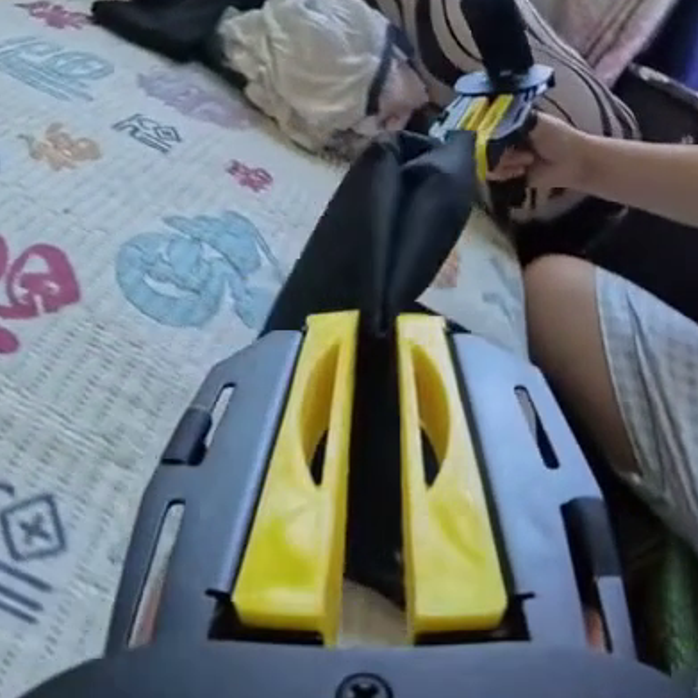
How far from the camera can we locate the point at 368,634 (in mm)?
251

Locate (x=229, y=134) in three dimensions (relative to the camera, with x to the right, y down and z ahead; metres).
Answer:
(-0.139, -0.240, 0.528)

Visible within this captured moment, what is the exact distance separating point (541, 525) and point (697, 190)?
0.55 meters

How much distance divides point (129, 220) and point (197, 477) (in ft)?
1.10

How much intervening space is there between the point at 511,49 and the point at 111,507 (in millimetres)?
479

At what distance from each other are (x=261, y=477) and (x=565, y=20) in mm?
1291

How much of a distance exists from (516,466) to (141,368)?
0.26m

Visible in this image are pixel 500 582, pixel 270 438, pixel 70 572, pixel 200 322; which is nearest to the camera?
pixel 500 582

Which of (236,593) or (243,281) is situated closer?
(236,593)

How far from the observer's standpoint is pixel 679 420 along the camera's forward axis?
0.46 metres

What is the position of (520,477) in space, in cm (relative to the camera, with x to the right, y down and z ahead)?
(2.8, 2.2, 7.9)

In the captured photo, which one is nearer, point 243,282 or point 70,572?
point 70,572

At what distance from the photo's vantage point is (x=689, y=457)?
43.9 cm

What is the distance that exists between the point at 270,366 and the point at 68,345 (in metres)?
0.23

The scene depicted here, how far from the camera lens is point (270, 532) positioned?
0.07m

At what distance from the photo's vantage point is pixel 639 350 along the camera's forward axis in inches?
20.27

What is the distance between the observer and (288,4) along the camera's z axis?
1.908 ft

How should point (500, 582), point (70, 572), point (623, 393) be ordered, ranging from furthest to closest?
point (623, 393) → point (70, 572) → point (500, 582)

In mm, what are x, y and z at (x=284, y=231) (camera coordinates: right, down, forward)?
(-60, -108, 454)

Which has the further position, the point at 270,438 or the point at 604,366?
the point at 604,366

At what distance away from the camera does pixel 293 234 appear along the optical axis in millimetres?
460

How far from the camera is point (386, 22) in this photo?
0.61m

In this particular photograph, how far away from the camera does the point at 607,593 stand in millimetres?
63
